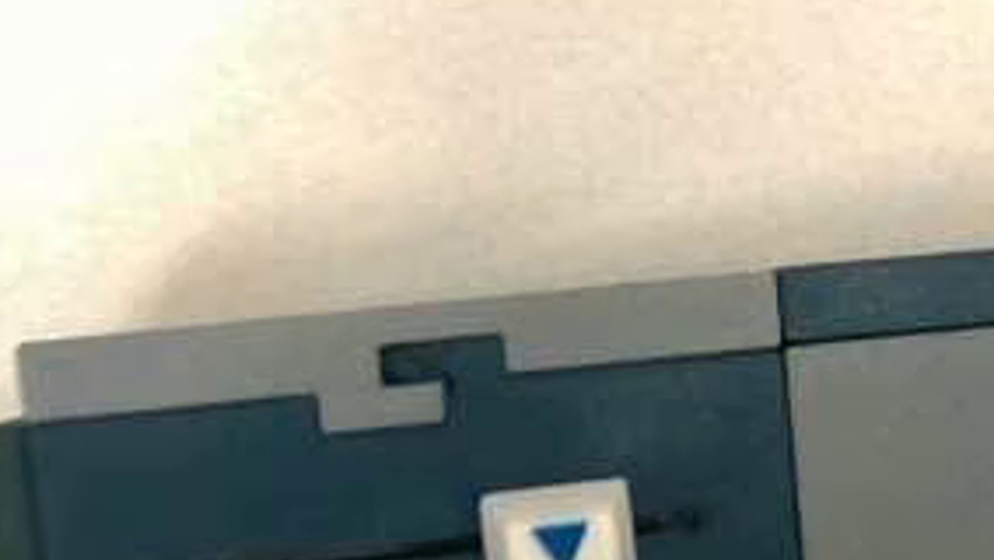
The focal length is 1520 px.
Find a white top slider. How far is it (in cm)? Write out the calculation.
Location: (554, 537)
Edge pixels: (485, 549), (631, 531)
Size in pixels = sqrt((631 - 485)**2 + (549 - 531)**2) = 147 px
Real size ~ 1.9 cm
Distance from the camera = focal length * real size / size in pixels = 1520 * 1.9 / 147 = 19.6 cm
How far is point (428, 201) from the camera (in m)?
0.28
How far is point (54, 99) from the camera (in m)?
0.27
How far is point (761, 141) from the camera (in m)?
0.29
